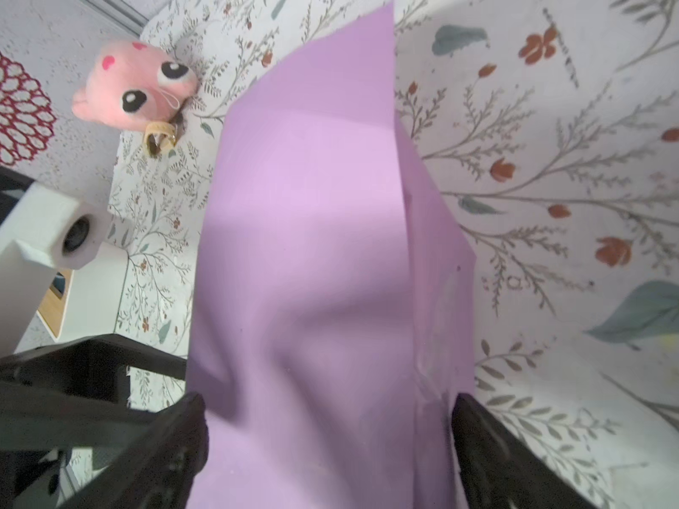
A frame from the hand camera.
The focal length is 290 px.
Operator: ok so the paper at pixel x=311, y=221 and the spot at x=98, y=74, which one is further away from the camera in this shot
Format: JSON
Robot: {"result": "spot at x=98, y=74"}
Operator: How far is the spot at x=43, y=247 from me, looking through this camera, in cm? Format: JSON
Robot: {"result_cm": 11.4}
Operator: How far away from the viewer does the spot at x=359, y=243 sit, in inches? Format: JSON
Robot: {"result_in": 3.5}
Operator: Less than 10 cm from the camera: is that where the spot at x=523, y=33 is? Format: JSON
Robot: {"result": false}
